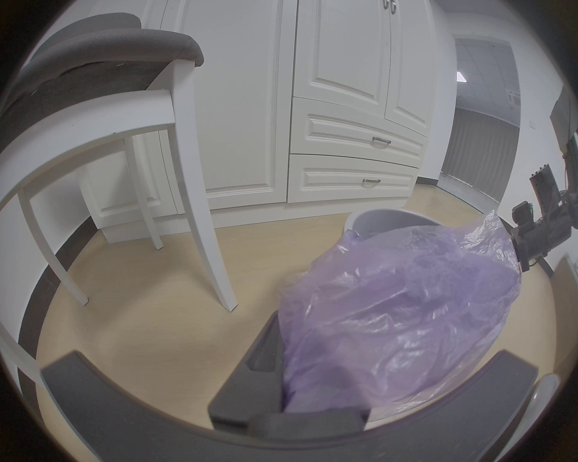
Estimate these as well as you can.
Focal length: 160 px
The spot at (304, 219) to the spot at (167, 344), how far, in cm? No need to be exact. Around 61 cm.
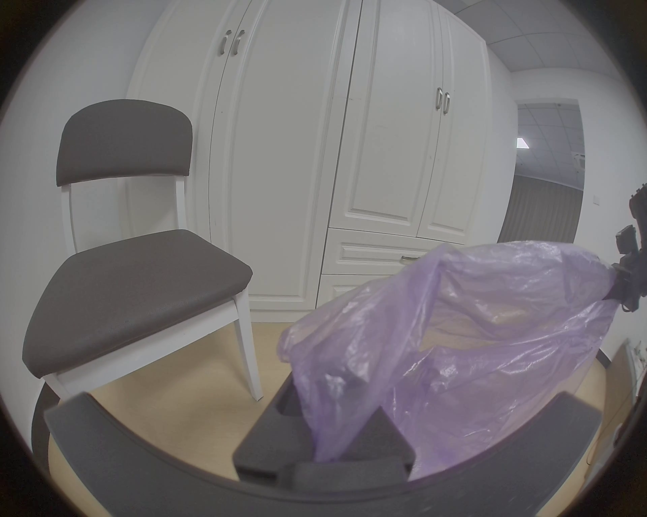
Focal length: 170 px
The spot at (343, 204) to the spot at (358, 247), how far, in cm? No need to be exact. Around 17 cm.
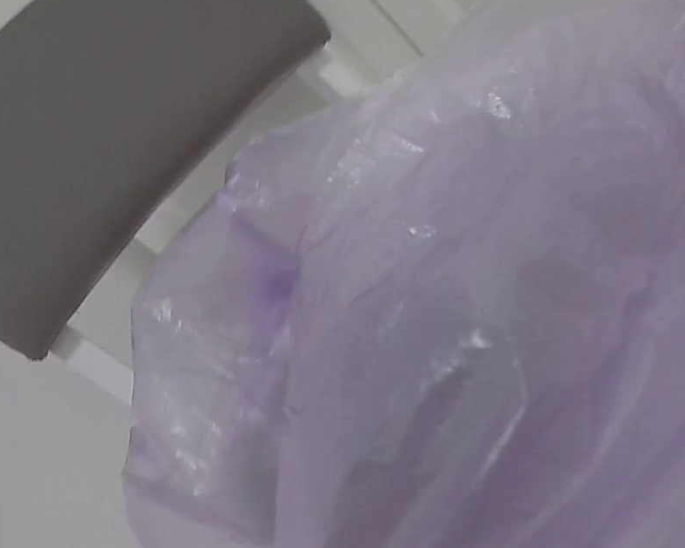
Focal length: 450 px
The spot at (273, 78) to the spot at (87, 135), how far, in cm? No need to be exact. Around 17 cm.
